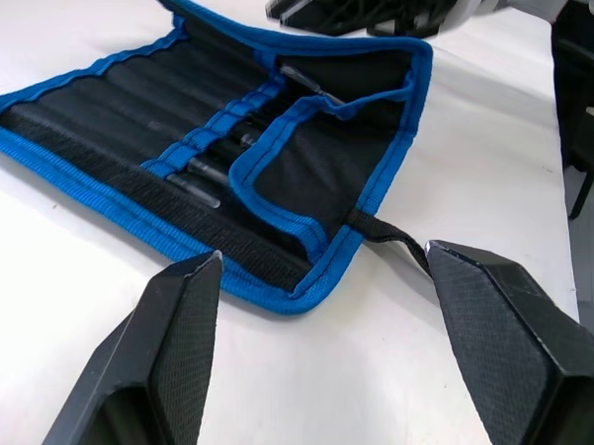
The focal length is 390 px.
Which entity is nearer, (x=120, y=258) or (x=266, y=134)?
(x=120, y=258)

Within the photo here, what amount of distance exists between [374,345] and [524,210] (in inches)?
5.40

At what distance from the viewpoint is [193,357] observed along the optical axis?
0.240 ft

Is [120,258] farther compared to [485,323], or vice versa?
[120,258]

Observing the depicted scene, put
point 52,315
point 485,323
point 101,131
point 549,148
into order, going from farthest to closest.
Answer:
point 549,148, point 101,131, point 52,315, point 485,323

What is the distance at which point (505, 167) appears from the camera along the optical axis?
0.818ft

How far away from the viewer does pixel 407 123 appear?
0.22 metres

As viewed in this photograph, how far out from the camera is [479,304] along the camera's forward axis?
0.248 ft

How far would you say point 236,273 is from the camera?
0.15m

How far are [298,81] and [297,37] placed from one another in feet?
0.10

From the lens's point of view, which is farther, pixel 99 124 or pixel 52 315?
pixel 99 124

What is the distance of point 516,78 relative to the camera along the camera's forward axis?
0.37 m

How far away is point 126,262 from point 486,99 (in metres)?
0.30

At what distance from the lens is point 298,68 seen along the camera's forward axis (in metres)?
0.22

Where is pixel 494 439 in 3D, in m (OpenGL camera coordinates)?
(0.035, -0.039, -0.069)

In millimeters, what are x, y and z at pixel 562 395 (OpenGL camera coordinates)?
(39, -25, -57)

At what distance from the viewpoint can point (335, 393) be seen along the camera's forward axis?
5.09 inches

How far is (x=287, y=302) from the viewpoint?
14.2cm

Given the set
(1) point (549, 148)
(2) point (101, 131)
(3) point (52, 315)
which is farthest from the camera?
(1) point (549, 148)

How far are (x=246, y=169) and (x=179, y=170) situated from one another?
30mm

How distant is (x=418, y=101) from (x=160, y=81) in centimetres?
14.5

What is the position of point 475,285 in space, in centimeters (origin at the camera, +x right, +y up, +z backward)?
(3.5, -1.3, -7.7)

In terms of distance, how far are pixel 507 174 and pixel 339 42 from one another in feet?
0.44
